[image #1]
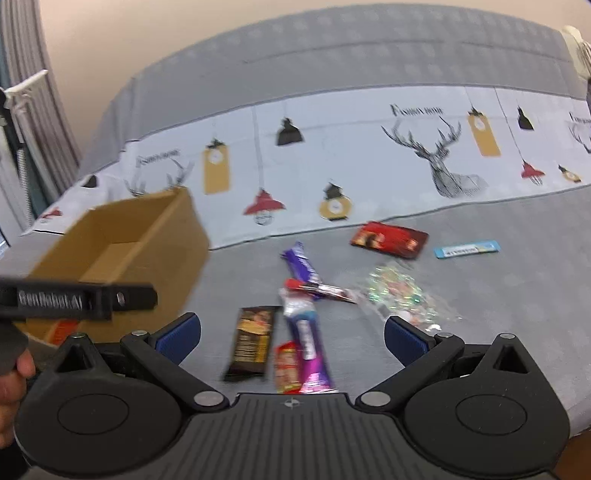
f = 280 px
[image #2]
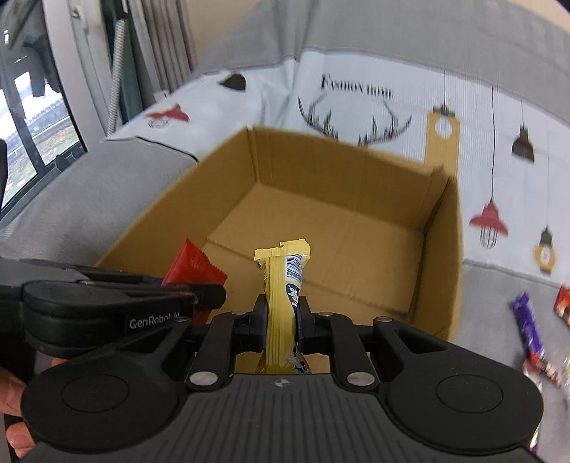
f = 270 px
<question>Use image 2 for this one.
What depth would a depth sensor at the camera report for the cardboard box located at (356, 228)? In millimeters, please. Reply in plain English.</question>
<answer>Maybe 345 mm.</answer>
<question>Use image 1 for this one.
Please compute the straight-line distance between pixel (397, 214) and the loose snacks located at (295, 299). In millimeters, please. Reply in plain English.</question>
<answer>My estimate is 256 mm.</answer>
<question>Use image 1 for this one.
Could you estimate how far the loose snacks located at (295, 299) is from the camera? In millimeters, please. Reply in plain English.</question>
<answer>It's about 355 mm away.</answer>
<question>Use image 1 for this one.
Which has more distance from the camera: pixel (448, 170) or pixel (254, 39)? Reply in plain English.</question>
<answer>Pixel (254, 39) sits farther back.</answer>
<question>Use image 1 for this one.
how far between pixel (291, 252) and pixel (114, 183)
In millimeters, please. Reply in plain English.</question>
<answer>roughly 538 mm</answer>
